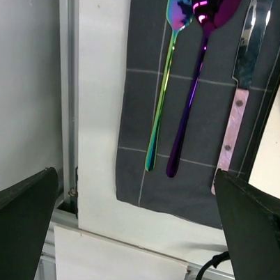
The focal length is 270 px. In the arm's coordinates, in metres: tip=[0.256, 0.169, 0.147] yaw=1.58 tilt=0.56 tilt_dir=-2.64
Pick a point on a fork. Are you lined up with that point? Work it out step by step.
Fork: pixel (162, 86)
Where the gripper would land: (179, 109)
Gap right in the picture ≈ -0.017 m
Gap up in the picture ≈ 0.024 m
Picture right, in the arm's axes = (cos(yaw), sin(yaw)) = (cos(1.58), sin(1.58)) = (-0.009, 1.000)
Picture up, in the arm's axes = (-sin(yaw), cos(yaw)) = (-1.000, -0.009)
Move = gap right × picture right + gap up × picture up = -0.017 × (-0.009, 1.000) + 0.024 × (-1.000, -0.009) = (-0.024, -0.017) m
New position = tip + move = (0.256, 0.169) + (-0.024, -0.017) = (0.232, 0.152) m
Distance to move = √((-0.024)² + (-0.017)²) = 0.029 m
Lined up (within 0.02 m)? 0.029 ≥ 0.02, so no
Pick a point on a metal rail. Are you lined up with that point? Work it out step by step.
Metal rail: pixel (67, 79)
Where the gripper would land: (179, 109)
Gap right in the picture ≈ -0.148 m
Gap up in the picture ≈ 0.019 m
Picture right, in the arm's axes = (cos(yaw), sin(yaw)) = (cos(1.58), sin(1.58)) = (-0.009, 1.000)
Picture up, in the arm's axes = (-sin(yaw), cos(yaw)) = (-1.000, -0.009)
Move = gap right × picture right + gap up × picture up = -0.148 × (-0.009, 1.000) + 0.019 × (-1.000, -0.009) = (-0.018, -0.148) m
New position = tip + move = (0.256, 0.169) + (-0.018, -0.148) = (0.238, 0.021) m
Distance to move = √((-0.018)² + (-0.148)²) = 0.149 m
Lined up (within 0.02 m)? 0.149 ≥ 0.02, so no
